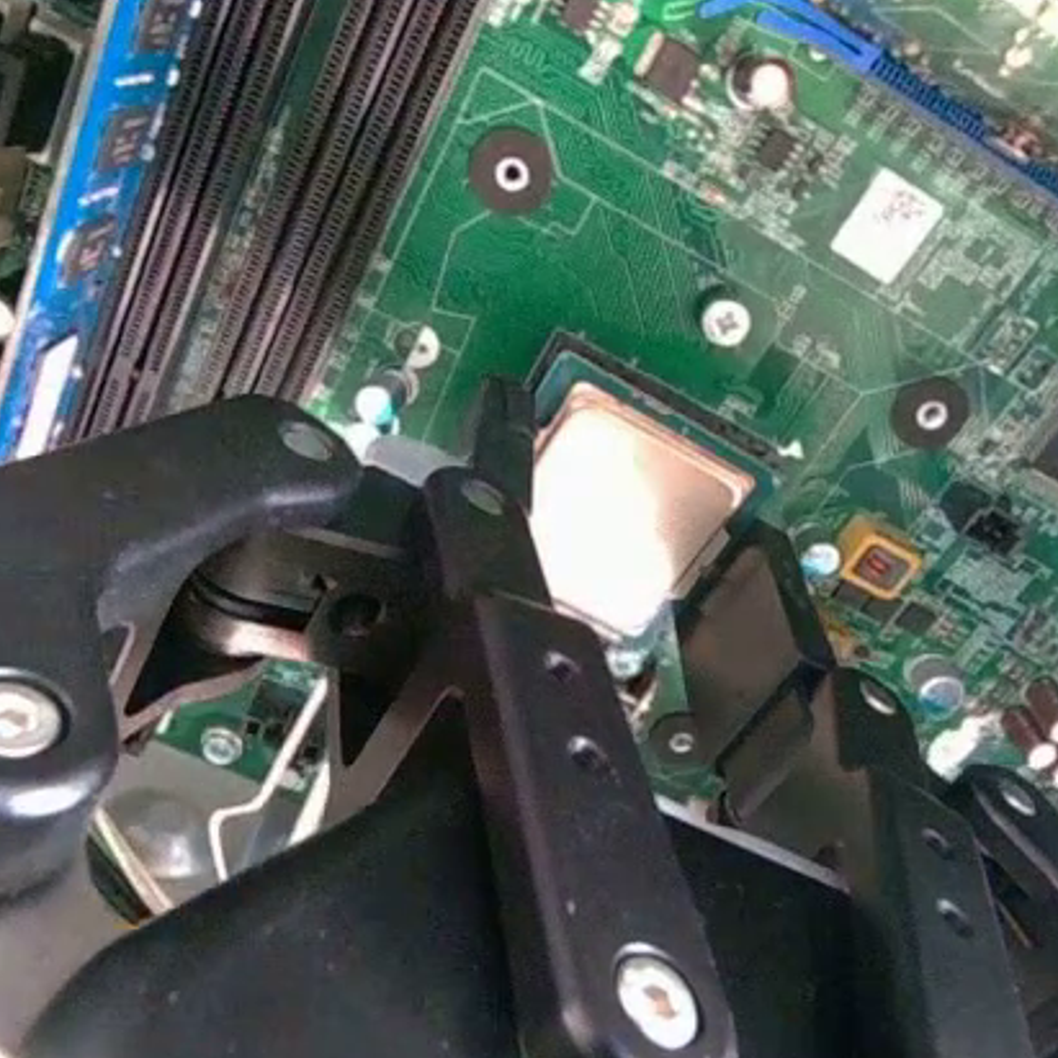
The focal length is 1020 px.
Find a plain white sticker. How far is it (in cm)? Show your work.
Pixel: (897, 217)
Opposite edges: (855, 206), (919, 249)
Size in pixels = sqrt((919 - 855)^2 + (249 - 206)^2) = 77 px
Real size: about 1.2 cm
Depth = focal length * real size / size in pixels = 1020 * 1.2 / 77 = 15.9 cm
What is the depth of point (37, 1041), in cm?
5.4
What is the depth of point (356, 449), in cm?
15.8
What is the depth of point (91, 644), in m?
0.07
